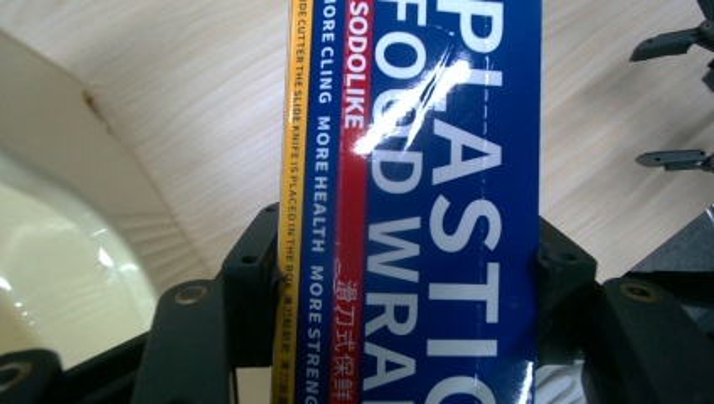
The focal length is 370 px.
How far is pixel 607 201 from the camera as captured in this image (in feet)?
1.23

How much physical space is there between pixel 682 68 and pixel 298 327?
49.8 cm

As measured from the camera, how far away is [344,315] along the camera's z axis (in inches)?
2.95

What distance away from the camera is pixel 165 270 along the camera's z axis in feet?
0.75

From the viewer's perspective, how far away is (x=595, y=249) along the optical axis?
0.37m

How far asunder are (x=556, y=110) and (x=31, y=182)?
400 mm

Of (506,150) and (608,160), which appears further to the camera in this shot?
(608,160)

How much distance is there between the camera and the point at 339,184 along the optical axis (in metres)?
0.08

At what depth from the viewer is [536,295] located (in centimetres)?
7.5

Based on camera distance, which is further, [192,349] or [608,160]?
[608,160]

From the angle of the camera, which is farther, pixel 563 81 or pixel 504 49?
pixel 563 81

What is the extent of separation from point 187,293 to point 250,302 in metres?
0.01

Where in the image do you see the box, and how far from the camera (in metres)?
(421, 209), 0.076 metres

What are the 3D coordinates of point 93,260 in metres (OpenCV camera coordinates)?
(-0.216, 0.047, 0.297)

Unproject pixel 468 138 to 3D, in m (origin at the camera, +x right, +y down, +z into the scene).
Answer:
(0.024, -0.013, 0.077)

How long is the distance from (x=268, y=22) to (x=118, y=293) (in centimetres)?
26.0

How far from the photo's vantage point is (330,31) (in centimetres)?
7.8

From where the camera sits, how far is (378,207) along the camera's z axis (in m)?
0.08
